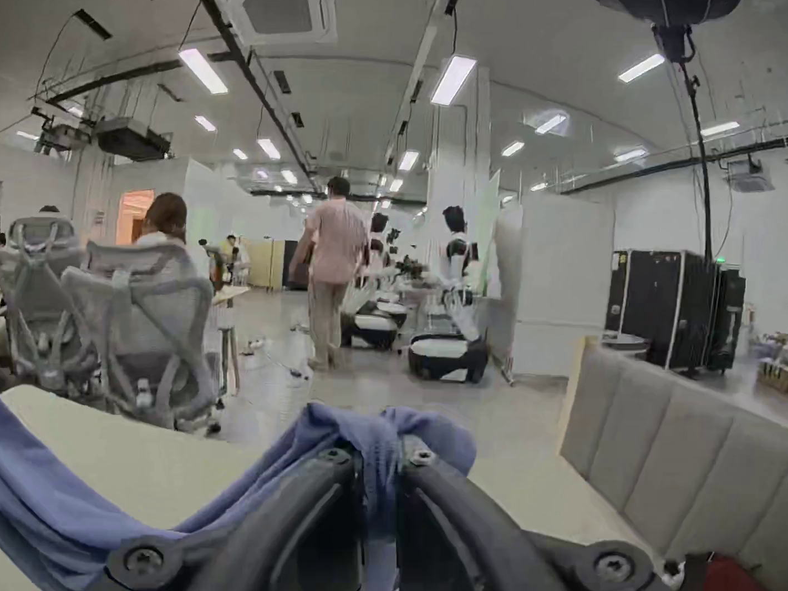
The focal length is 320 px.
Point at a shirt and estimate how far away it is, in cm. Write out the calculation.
Pixel: (340, 226)
Edge pixels: (334, 199), (341, 283)
Span in the image = sqrt((341 - 334)^2 + (283 - 199)^2) = 84 px
Actual span: about 71.5 cm
Distance = focal length * actual span / span in the image = 320 * 71.5 / 84 = 272.4 cm
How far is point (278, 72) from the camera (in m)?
5.101
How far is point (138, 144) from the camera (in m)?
4.539
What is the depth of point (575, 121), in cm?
557.8
